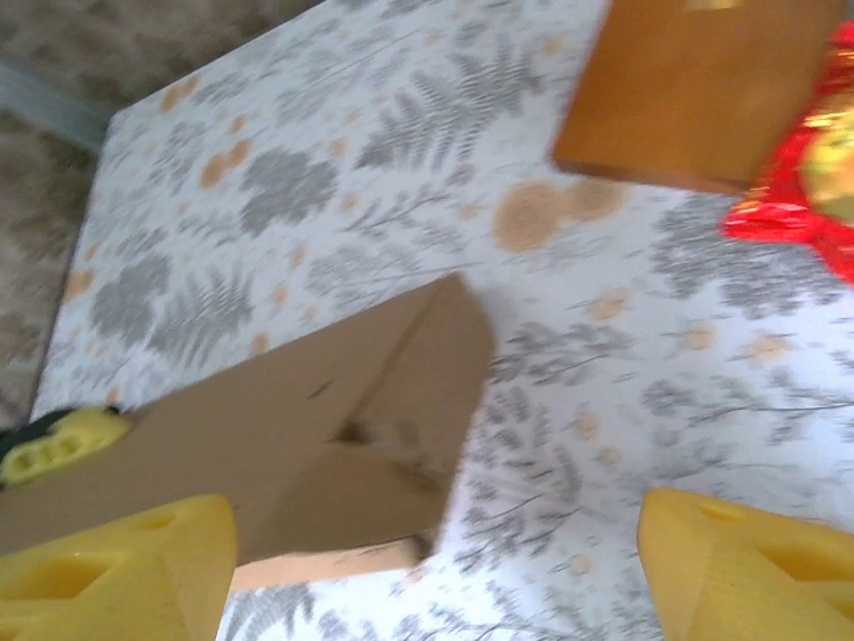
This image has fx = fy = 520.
Which way should the gripper move sideways to bump into the red packet at 775,212, right or left, from the camera's view?
Answer: right
To slide the red packet at 775,212 away from the centre of the photo, which side of it should you push on, right or left?
Answer: left
Which half of a non-mirrored copy of this photo contains the cardboard at 689,94, left or right?
Answer: right
